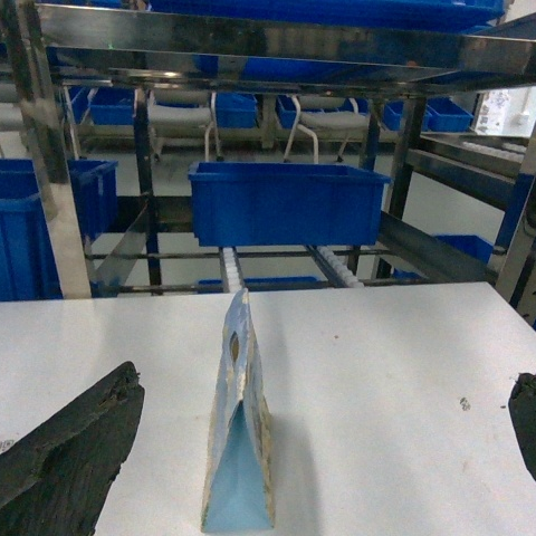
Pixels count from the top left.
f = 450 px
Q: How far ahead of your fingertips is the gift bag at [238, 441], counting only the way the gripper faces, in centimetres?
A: 12.8 centimetres.
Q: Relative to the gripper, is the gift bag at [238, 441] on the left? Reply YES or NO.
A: YES.
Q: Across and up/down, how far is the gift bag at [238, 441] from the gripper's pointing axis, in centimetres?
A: Left 4.5 centimetres, down 17.7 centimetres.
